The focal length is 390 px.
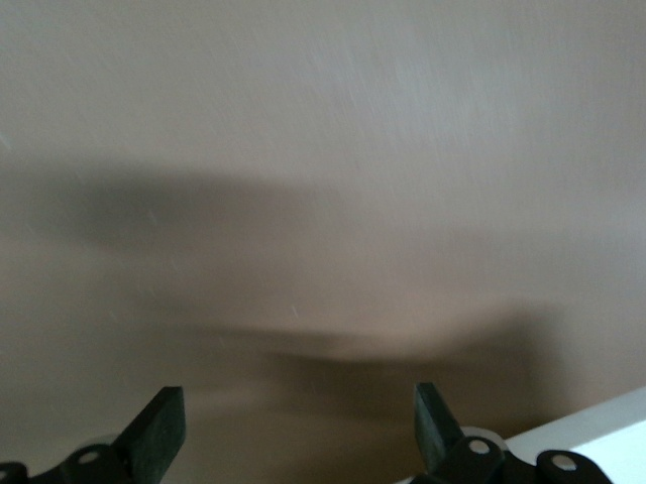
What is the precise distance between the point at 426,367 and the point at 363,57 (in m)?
0.16

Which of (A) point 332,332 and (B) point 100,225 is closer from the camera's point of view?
(B) point 100,225

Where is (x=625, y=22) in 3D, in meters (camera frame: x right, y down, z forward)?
(0.132, -0.099, 0.172)

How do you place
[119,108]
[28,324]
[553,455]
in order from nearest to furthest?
[553,455] → [119,108] → [28,324]

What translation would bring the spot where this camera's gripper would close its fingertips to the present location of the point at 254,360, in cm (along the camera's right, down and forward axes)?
(-2.6, -0.4, 3.4)

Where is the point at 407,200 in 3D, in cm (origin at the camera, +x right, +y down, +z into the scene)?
(3.8, -2.2, 18.5)

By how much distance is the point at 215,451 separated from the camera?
21.1 centimetres

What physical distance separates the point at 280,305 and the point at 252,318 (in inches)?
0.59

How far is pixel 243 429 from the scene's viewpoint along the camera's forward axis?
20.9 centimetres

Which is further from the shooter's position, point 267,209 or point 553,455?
point 267,209

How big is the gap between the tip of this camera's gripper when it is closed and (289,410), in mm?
52

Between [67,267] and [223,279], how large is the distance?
0.232 feet

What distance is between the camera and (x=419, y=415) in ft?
0.47

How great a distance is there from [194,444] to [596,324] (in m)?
0.23

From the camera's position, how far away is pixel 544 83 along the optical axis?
0.18m

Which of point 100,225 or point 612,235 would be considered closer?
point 100,225

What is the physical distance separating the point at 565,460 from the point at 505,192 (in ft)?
0.41

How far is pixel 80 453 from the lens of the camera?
0.338ft

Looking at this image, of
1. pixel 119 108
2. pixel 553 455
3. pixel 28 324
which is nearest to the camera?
pixel 553 455

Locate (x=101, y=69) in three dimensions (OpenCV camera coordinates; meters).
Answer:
(-0.092, -0.072, 0.158)

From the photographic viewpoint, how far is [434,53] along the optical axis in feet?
0.55

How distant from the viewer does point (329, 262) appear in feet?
0.62

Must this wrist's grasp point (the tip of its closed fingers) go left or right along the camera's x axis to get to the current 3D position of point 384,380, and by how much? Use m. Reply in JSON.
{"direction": "right", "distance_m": 0.041}

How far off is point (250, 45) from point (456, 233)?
0.13m

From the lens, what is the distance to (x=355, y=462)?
0.22m

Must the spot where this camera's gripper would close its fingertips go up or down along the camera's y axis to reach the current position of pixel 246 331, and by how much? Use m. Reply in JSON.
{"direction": "up", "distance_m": 0.020}

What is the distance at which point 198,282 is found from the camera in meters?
0.19
